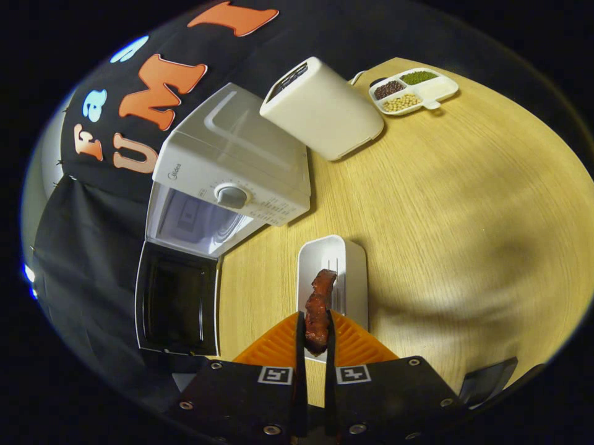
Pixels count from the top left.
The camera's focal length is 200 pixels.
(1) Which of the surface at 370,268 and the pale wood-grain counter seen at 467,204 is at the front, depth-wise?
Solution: the pale wood-grain counter seen at 467,204
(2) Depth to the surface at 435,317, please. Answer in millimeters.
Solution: ~147mm
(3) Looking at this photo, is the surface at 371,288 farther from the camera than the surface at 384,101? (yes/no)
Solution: no
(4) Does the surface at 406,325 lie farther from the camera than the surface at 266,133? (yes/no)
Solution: no
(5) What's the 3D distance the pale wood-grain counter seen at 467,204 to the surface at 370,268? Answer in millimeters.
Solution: ~144mm
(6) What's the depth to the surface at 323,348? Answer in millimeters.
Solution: ~95mm
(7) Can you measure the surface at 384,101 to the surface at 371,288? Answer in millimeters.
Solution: ~371mm
